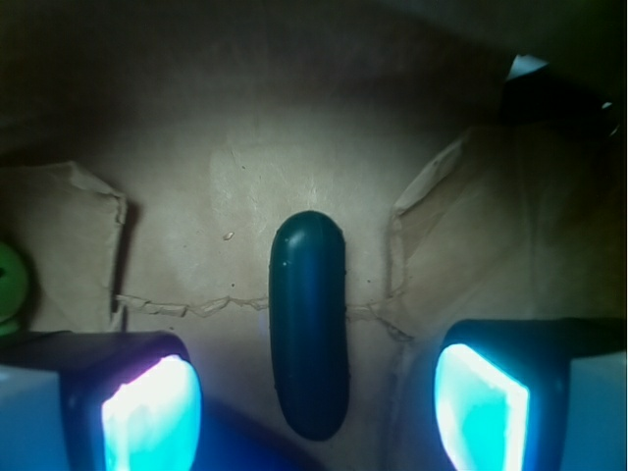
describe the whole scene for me A dark green, rounded, elongated object lies upright in the frame on creased brown paper or cardboard. Two dark gripper fingers with bright cyan glowing areas come in from the bottom left and bottom right. The lighting is dim, with part of a bright green object at the left edge and something dark blue at the bottom.
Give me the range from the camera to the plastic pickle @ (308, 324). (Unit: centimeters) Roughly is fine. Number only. 10
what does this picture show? A wrist or gripper camera view of a smooth, dark green pickle-shaped object on brown paper or cardboard, between two glowing gripper fingers.
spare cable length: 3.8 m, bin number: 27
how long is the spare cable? 3.8 m
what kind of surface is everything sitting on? It's a brown, creased paper or cardboard surface with torn or folded edges.
